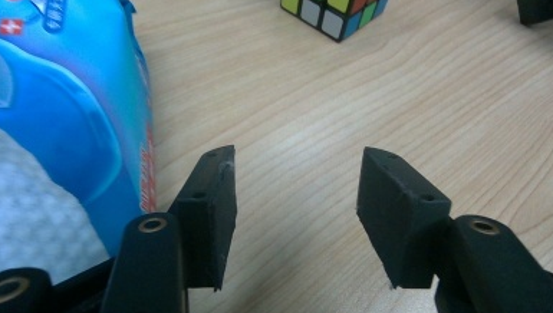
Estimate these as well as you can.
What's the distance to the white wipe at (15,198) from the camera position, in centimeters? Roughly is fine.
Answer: 7 cm.
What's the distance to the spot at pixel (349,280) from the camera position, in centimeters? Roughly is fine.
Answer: 13 cm.
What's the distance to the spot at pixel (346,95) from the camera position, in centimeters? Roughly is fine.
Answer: 19 cm.
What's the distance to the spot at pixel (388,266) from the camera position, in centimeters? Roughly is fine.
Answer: 9 cm.
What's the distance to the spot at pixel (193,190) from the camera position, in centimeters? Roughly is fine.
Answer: 8 cm.
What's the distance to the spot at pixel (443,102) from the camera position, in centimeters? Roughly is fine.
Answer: 19 cm.
